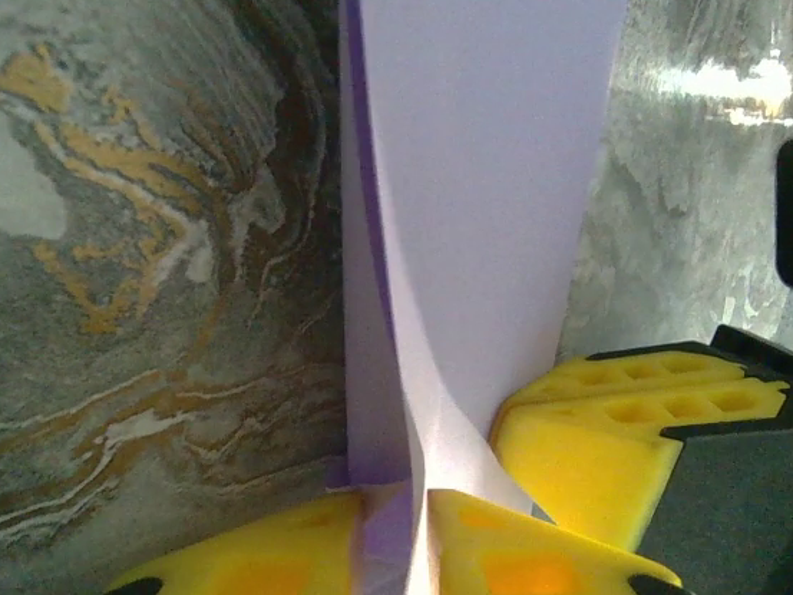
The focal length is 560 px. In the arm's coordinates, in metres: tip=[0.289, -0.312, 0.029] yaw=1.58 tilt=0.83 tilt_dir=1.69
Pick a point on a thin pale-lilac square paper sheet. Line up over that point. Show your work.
Thin pale-lilac square paper sheet: at (492, 179)
Going straight down, the gripper lands at: (333, 482)
Offset right in the picture ≈ 0.041 m
Offset up in the picture ≈ 0.050 m
Picture right, in the arm's axes = (cos(yaw), sin(yaw)) = (cos(1.58), sin(1.58)) = (-0.009, 1.000)
Picture up, in the arm's axes = (-sin(yaw), cos(yaw)) = (-1.000, -0.009)
Move = offset right × picture right + offset up × picture up = 0.041 × (-0.009, 1.000) + 0.050 × (-1.000, -0.009) = (-0.050, 0.041) m
Goal = tip + move = (0.289, -0.312) + (-0.050, 0.041) = (0.239, -0.271) m
Length of the move = √((-0.050)² + 0.041²) = 0.065 m
Already lined up (within 0.02 m)? 0.065 ≥ 0.02, so no
